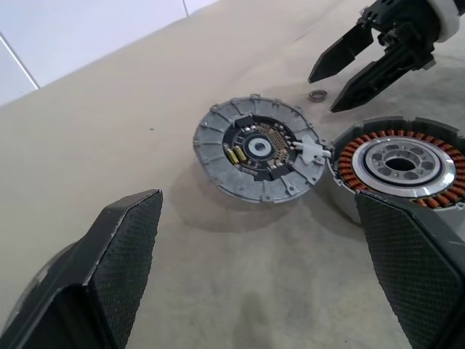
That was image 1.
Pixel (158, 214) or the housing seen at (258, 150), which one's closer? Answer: Of the housing seen at (258, 150) and pixel (158, 214), the lower depth value goes to pixel (158, 214).
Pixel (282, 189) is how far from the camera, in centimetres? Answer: The estimated depth of pixel (282, 189) from the camera is 15cm.
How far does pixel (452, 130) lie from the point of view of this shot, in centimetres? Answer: In camera coordinates, pixel (452, 130) has a depth of 17cm.
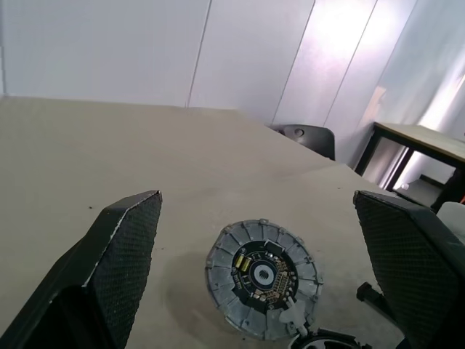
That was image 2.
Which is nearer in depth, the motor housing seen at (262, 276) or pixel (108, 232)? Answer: Of the motor housing seen at (262, 276) and pixel (108, 232), the camera is closer to pixel (108, 232).
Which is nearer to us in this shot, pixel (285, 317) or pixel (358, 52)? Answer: Pixel (285, 317) and pixel (358, 52) differ in depth, and the closer of them is pixel (285, 317).
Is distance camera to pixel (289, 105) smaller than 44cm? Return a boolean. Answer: false
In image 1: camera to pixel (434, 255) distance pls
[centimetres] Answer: The z-distance from the camera to pixel (434, 255) is 6cm.
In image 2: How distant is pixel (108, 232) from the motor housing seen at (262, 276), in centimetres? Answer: Measured in 3D, the distance from the motor housing seen at (262, 276) to pixel (108, 232) is 14cm.
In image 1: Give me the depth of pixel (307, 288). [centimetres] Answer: Along the camera's viewing axis, pixel (307, 288) is 15cm out.
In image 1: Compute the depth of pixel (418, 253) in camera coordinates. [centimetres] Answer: The camera is separated from pixel (418, 253) by 7cm.
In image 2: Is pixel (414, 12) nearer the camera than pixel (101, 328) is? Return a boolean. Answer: false
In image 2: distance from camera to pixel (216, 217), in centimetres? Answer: The estimated depth of pixel (216, 217) from the camera is 31cm.
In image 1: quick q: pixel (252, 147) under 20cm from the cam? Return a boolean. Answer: true
